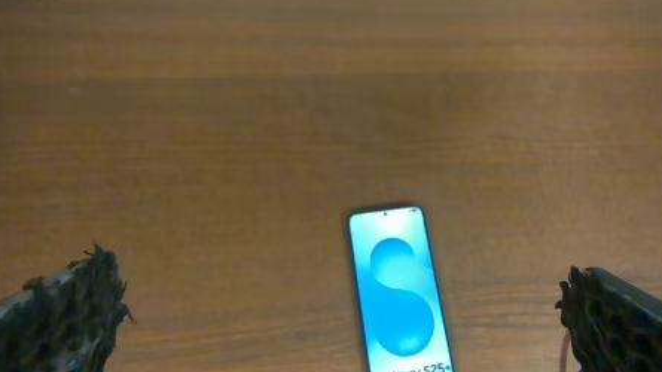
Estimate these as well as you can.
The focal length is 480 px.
Moving straight along its axis, the tool tip reaches the level of the phone after 25.7 centimeters.
Lining my fingers up with the phone takes a sideways move of 4.4 centimeters to the right.
For pointing at the phone, the required shift in the wrist image is down.
